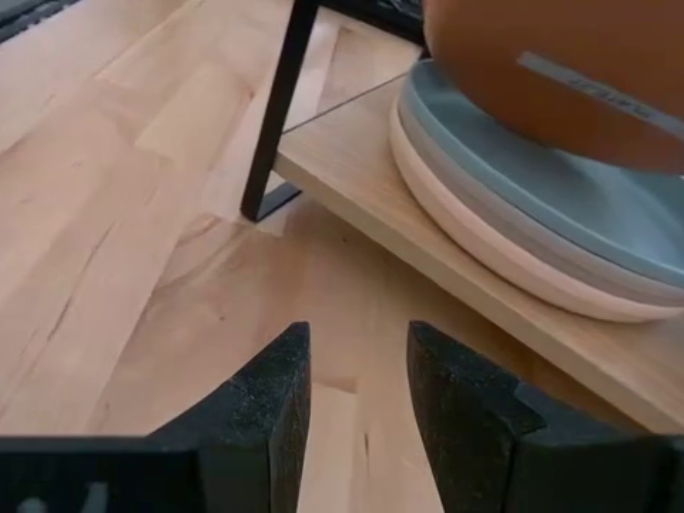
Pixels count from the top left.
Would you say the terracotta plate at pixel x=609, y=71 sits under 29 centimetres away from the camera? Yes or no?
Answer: Yes.
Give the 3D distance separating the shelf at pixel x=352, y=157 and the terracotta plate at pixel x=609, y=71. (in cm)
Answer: About 11.0 centimetres.
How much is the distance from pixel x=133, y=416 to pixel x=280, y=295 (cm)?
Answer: About 8.0 centimetres.
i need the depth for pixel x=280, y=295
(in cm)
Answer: About 20.7 centimetres.
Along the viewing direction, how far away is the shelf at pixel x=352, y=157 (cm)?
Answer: About 22.8 centimetres.
